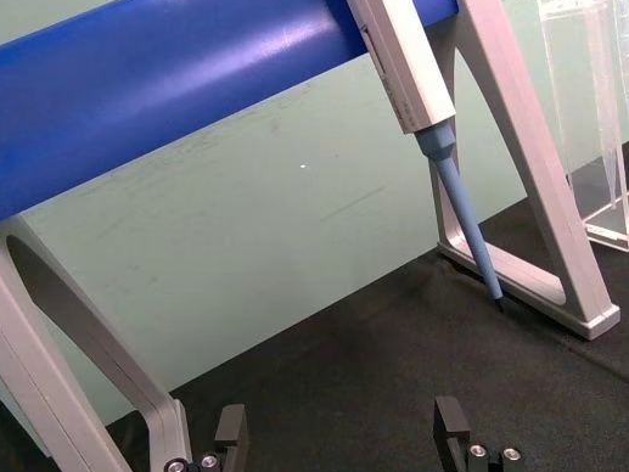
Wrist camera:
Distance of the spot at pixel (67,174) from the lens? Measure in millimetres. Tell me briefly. Roughly 222 millimetres.
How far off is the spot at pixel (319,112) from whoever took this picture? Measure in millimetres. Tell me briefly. Approximately 693 millimetres.
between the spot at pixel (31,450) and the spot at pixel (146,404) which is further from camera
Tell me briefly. The spot at pixel (31,450) lies farther out.
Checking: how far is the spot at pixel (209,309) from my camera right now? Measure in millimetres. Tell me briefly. Roughly 738 millimetres from the viewpoint.
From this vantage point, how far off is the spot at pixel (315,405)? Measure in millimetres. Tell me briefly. The camera is 339 millimetres from the spot at pixel (315,405).
